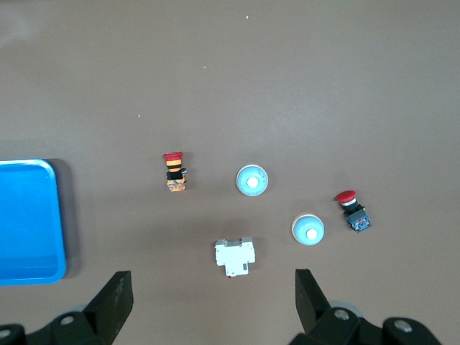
1. Which direction, right or left, would the red-capped button at (346,197) need to go to end up on the other side of the white circuit breaker as seen by the camera?
[A] left
[B] right
A
2. After turning the image a quarter turn clockwise, would the red-capped button at (346,197) sit below or above the white circuit breaker?
[A] below
[B] above
A
3. Would a line sliding down from the top of the photo reach the white circuit breaker before the red-capped button at (346,197)?
[A] no
[B] yes
A
4. If each object's y is its pixel distance from the top edge of the image, which is farther from zero, the white circuit breaker or the red-capped button at (346,197)?
[A] the red-capped button
[B] the white circuit breaker
B
